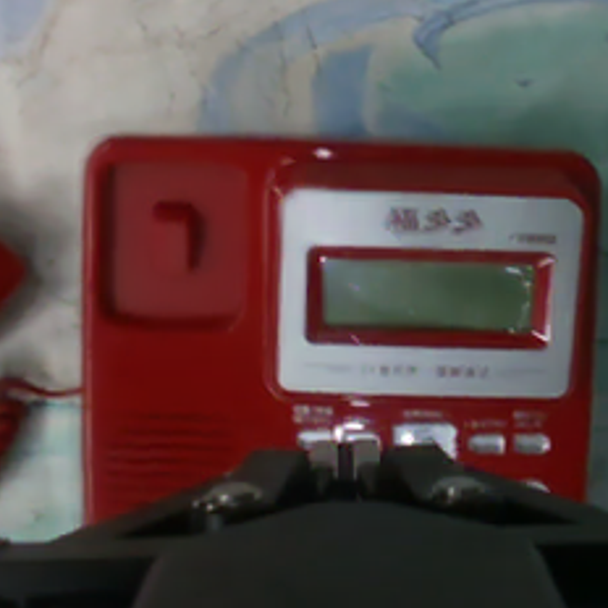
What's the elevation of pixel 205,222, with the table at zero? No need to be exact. 2 inches
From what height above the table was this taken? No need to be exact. 16 inches
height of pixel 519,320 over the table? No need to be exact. 2 inches
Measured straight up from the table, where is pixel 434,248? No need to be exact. 2 inches
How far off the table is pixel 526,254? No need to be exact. 2 inches
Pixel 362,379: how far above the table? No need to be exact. 2 inches
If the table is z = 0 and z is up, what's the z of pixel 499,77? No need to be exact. 0 inches
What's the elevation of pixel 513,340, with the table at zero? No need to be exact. 2 inches
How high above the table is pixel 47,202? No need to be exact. 0 inches
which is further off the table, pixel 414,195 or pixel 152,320 Pixel 414,195
